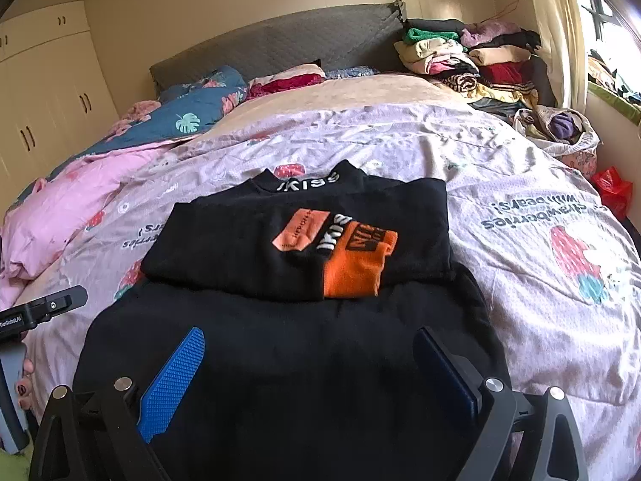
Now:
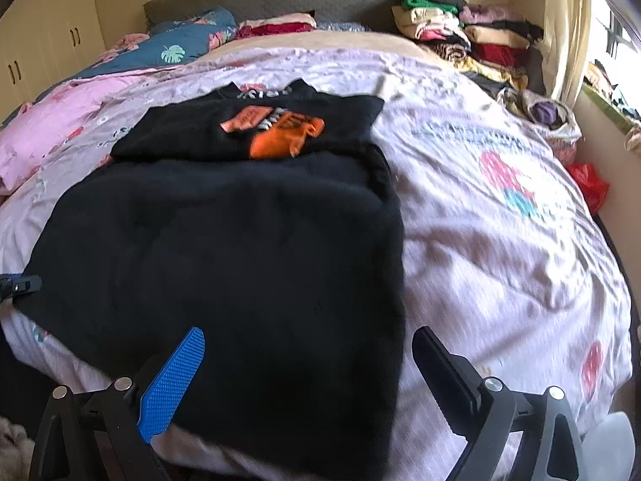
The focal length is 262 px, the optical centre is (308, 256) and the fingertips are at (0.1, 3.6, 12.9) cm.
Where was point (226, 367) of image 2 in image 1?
out of view
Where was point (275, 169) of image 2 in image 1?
[362, 320]
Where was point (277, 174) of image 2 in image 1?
[368, 330]
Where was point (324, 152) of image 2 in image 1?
[410, 285]
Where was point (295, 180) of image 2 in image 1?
[393, 340]
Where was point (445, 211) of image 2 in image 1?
[541, 343]
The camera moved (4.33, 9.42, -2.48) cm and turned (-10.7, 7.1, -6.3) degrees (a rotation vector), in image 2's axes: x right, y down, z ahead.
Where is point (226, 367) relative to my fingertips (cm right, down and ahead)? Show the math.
Same point in image 1: out of view, so can't triangulate
Depth ~ 13.5 cm
Right of the camera ~ -4.7 cm
Down from the camera ~ 6.3 cm
From the fingertips = (right, down, depth) - fingertips = (-4.7, 6.3, 13.5) - (0.1, 3.6, 12.9) = (-4.8, 2.7, 0.6) cm
If I closed now, would that point be between the fingertips? no
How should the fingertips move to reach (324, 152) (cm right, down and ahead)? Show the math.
Same point in image 1: (410, 285)
Lens distortion: too large to triangulate
Depth ~ 24.2 cm
Right of the camera ~ 1.5 cm
Down from the camera ~ -10.2 cm
From the fingertips = (right, down, depth) - fingertips = (1.5, -10.2, 24.2) - (0.1, 3.6, 12.9) = (1.4, -13.8, 11.3) cm
If I closed now, would that point be between the fingertips? no
